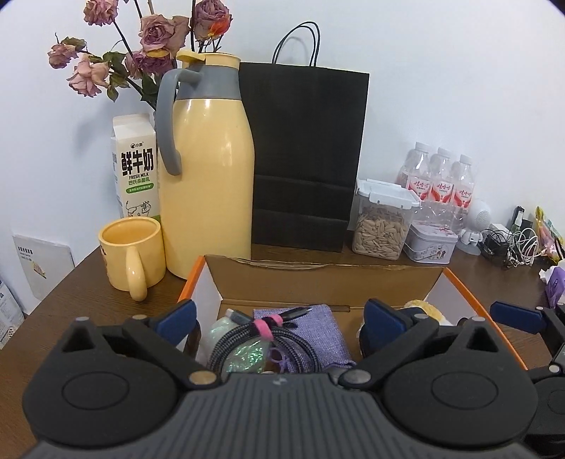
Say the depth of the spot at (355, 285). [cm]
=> approx. 32.2cm
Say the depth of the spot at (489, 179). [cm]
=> approx. 51.7cm
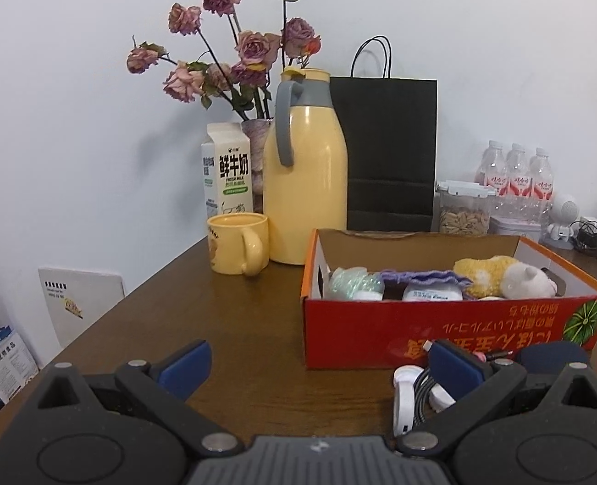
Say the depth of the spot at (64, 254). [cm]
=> approx. 94.2cm
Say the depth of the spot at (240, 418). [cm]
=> approx. 23.0cm
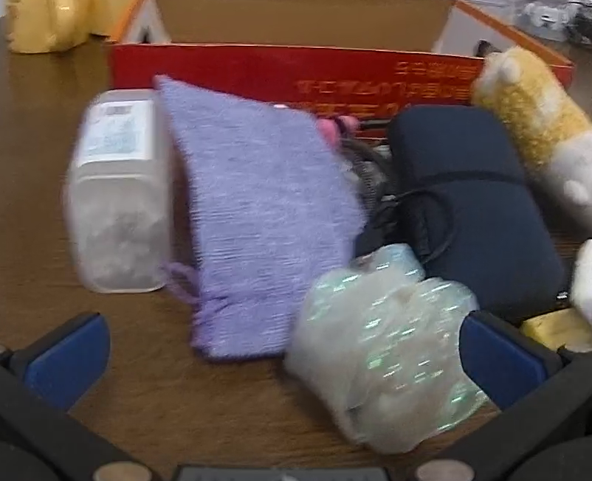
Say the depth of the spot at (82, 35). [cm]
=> approx. 52.6cm
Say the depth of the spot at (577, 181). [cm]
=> approx. 28.0cm
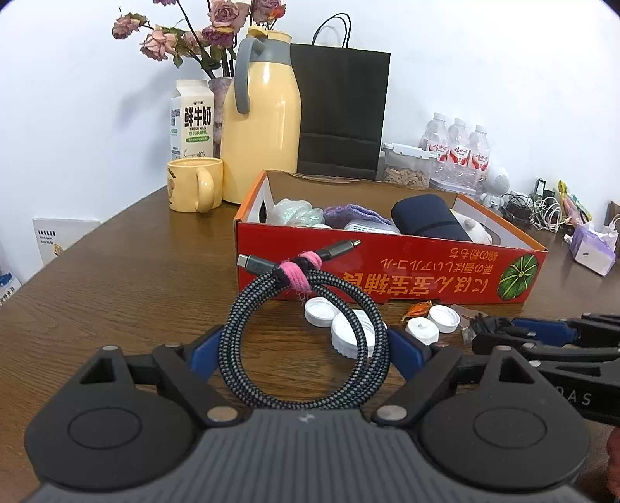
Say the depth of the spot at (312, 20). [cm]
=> approx. 52.0cm
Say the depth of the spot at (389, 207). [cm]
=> approx. 44.5cm
